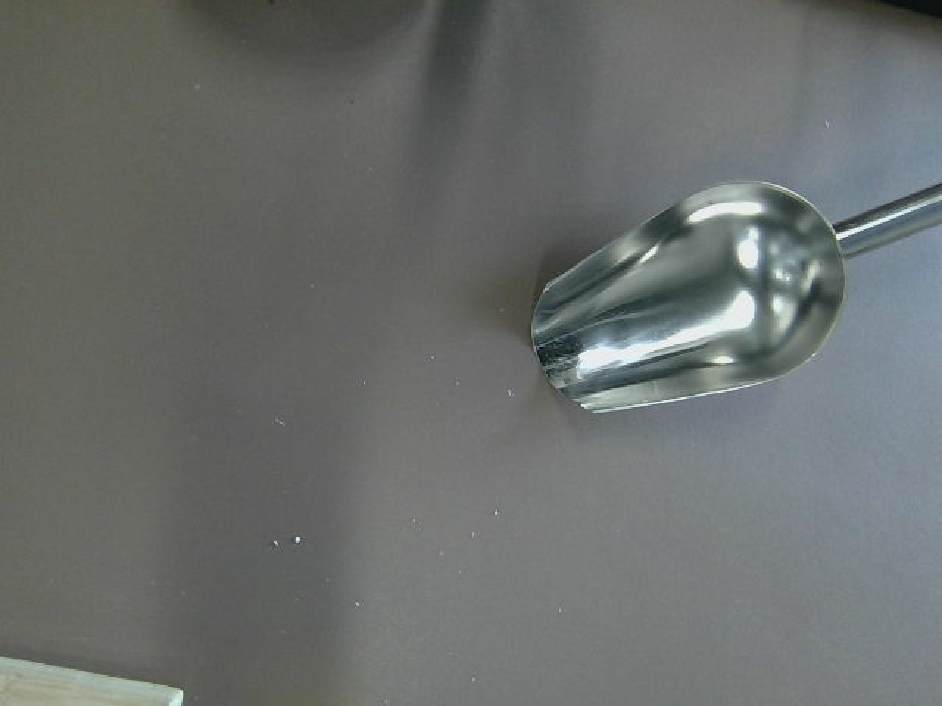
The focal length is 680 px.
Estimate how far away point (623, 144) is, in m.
0.362
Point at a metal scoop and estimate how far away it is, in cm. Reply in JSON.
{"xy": [717, 294], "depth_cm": 33.5}
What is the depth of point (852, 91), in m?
0.371
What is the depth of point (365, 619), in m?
0.351
